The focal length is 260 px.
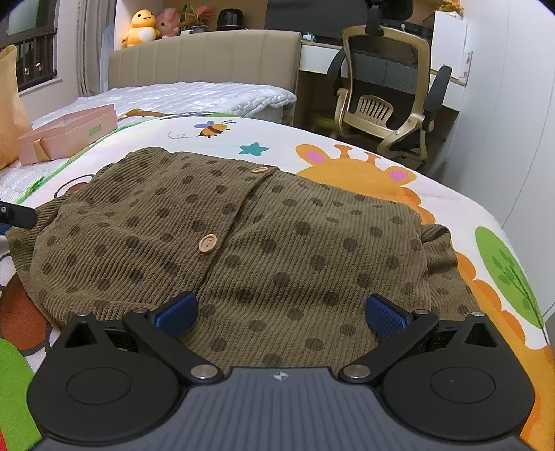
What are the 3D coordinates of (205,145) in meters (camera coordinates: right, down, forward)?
(-0.117, -0.141, 0.375)

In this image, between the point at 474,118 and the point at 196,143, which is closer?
the point at 196,143

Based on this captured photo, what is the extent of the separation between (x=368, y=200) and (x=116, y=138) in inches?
18.26

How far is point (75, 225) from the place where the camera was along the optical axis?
14.8 centimetres

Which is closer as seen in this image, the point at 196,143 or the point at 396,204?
the point at 396,204

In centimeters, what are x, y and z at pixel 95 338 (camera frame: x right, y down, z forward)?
(-5.9, 3.3, 6.3)

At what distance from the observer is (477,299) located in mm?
171

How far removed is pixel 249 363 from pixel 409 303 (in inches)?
4.04

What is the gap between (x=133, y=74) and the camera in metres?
1.318

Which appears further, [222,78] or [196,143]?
[222,78]

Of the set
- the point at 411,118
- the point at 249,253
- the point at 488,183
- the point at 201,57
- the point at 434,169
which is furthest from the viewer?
the point at 434,169

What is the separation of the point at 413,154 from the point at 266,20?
1287 mm

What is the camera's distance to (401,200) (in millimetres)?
289

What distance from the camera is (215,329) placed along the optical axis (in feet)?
0.428

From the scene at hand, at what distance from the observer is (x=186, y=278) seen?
0.489 feet

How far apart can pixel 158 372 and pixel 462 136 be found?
1474mm

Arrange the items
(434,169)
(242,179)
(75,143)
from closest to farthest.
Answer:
(242,179)
(75,143)
(434,169)

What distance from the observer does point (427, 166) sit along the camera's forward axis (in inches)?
56.16

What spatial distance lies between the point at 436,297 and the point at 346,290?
2.90 inches

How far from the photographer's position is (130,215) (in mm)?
173

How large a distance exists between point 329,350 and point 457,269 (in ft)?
0.487

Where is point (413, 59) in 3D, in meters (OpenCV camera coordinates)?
(0.542, -0.725, 0.775)

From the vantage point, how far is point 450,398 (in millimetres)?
41
